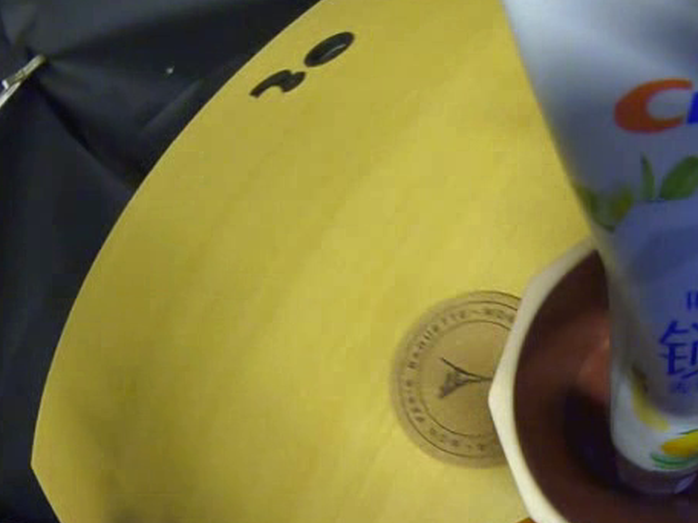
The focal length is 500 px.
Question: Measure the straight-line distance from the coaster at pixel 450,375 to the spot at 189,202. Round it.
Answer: 35 centimeters.

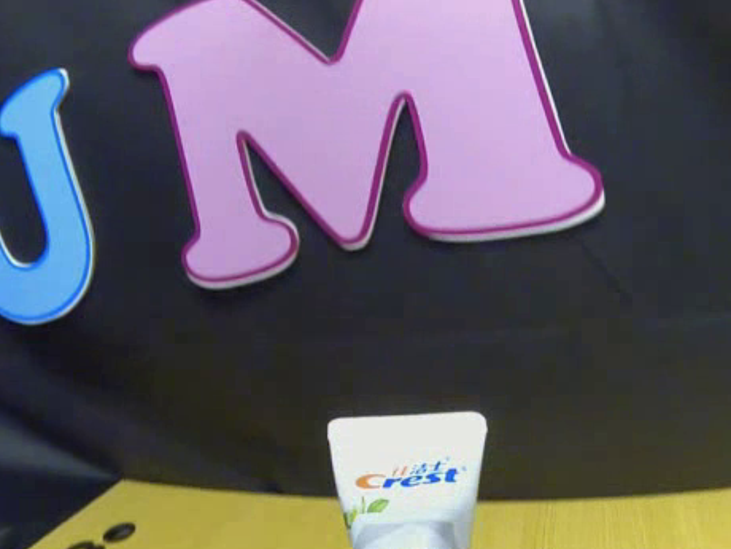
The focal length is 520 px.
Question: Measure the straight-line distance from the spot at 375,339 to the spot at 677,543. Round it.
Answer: 36 centimeters.

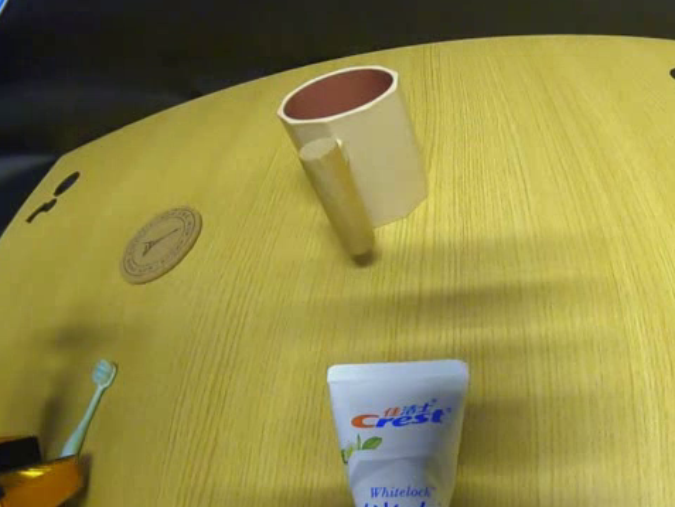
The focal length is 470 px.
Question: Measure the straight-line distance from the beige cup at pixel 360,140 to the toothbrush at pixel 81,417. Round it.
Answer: 30 centimeters.

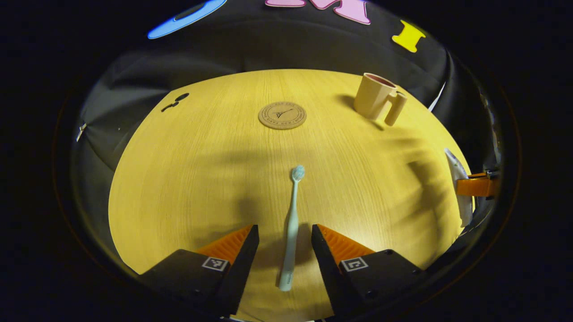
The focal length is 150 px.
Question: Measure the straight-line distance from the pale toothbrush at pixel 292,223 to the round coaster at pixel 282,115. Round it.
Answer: 21 centimeters.

